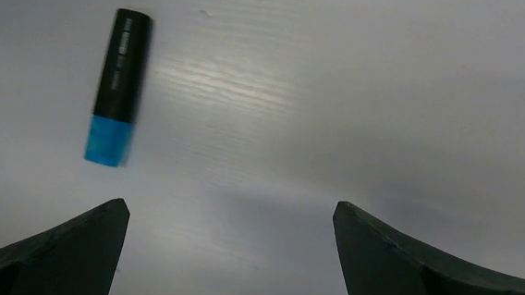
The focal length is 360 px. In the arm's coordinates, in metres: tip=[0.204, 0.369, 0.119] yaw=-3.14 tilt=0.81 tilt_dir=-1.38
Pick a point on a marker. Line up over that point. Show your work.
Marker: pixel (118, 92)
Where the gripper would land: (263, 181)
Error right in the picture ≈ -0.095 m
Error up in the picture ≈ 0.059 m
Picture right, in the arm's axes = (cos(yaw), sin(yaw)) = (cos(-3.14), sin(-3.14)) = (-1.000, -0.002)
Picture up, in the arm's axes = (-sin(yaw), cos(yaw)) = (0.002, -1.000)
Move = error right · picture right + error up · picture up = -0.095 · (-1.000, -0.002) + 0.059 · (0.002, -1.000) = (0.095, -0.059) m
Goal = tip + move = (0.204, 0.369) + (0.095, -0.059) = (0.299, 0.310) m
Length of the move = √(0.095² + (-0.059)²) = 0.112 m
Already lined up (within 0.02 m)? 0.112 ≥ 0.02, so no
